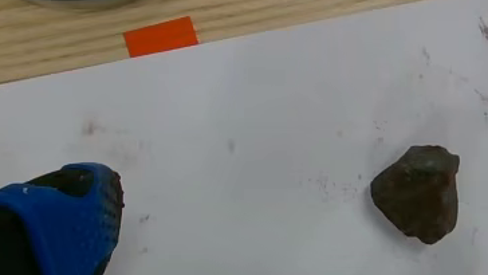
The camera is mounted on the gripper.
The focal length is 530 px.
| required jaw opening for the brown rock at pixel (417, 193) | 2.6 centimeters |
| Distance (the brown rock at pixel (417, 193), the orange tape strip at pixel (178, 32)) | 8.2 centimeters |
